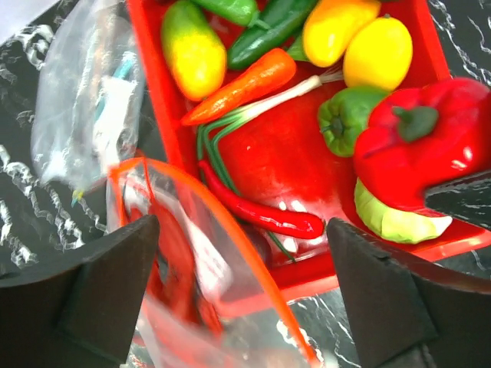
Prompt: Express the green pepper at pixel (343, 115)'s location in a fingertip-centered frame whose axes match the camera (x right, y down, z forward). Units: cm.
Response: (10.0, -9.2, 15.3)

Prompt: What would the camera-frame (x right, y down, z forward) coordinates of the carrot be, in cm, if you shifted the origin to the gripper's fingertips?
Response: (2.8, -14.6, 18.2)

